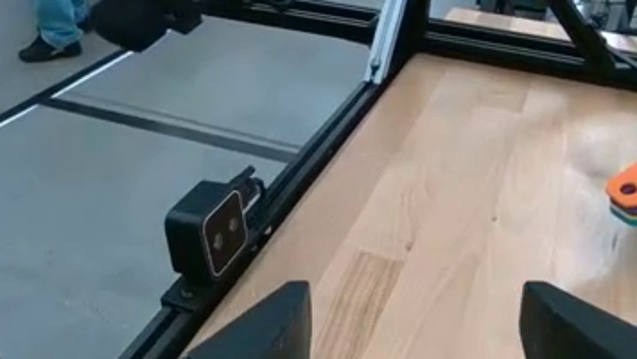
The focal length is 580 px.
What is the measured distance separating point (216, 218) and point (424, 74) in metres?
0.378

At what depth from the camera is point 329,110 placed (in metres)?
2.295

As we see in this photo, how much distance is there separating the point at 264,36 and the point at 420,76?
237.0 centimetres

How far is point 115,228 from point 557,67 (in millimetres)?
1350

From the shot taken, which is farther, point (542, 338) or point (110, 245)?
point (110, 245)

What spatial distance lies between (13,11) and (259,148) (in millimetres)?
1873

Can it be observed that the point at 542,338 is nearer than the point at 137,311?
Yes

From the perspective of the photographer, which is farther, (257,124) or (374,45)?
(257,124)

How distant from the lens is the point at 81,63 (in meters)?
2.636

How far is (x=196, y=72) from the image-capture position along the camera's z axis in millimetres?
2575

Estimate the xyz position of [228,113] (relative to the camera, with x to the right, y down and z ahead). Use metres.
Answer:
(-0.332, -0.244, 2.262)

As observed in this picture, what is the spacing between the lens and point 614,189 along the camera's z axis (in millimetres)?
392

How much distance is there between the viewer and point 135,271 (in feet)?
5.013

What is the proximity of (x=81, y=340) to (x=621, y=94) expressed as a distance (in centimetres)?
121.8

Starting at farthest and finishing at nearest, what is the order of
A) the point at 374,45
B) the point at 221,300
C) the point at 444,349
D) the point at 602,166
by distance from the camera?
1. the point at 374,45
2. the point at 602,166
3. the point at 221,300
4. the point at 444,349

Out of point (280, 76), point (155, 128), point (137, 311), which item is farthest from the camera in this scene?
point (280, 76)

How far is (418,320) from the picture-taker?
354 mm

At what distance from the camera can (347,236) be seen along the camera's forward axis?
422 mm

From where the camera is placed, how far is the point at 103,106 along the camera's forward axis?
7.582 ft

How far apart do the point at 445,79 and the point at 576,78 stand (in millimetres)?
154

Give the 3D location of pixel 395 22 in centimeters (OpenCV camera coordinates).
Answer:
(8.6, -17.2, 64.8)

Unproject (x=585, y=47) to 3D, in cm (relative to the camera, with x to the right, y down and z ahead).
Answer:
(29.9, -14.7, 63.4)

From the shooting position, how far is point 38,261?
1571 mm
